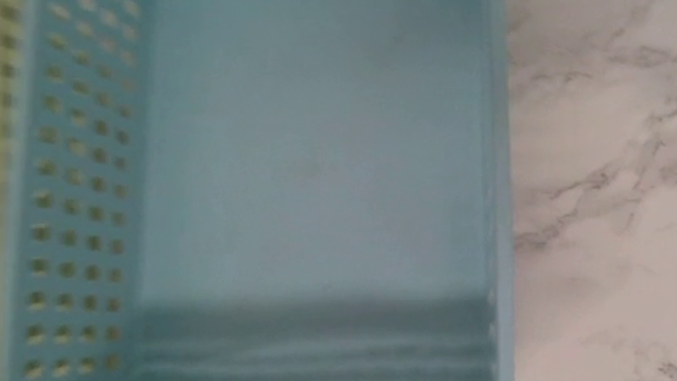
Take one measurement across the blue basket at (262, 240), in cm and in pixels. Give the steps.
Physical span ≈ 20.9 cm
Edges: (12, 202), (510, 202)
Span in pixels = 510 − 12 = 498 px
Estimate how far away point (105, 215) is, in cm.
29.0
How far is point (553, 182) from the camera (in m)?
0.293
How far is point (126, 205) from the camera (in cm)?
30.4
